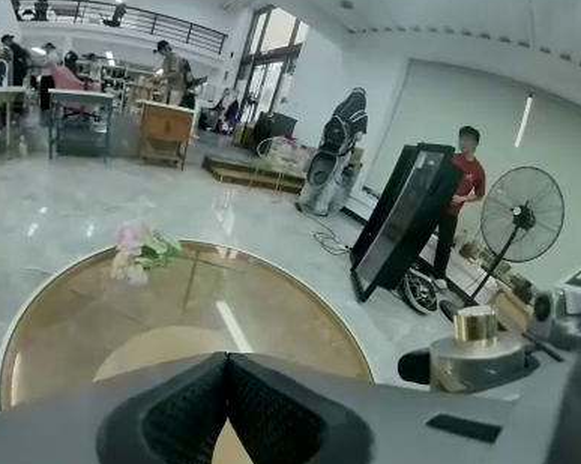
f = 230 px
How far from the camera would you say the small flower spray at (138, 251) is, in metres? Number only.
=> 0.331
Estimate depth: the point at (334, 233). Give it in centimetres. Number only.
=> 255.7
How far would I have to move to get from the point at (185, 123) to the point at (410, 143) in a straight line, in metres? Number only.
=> 3.035
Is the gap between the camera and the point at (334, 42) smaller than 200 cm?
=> nope
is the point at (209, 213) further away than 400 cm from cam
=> nope
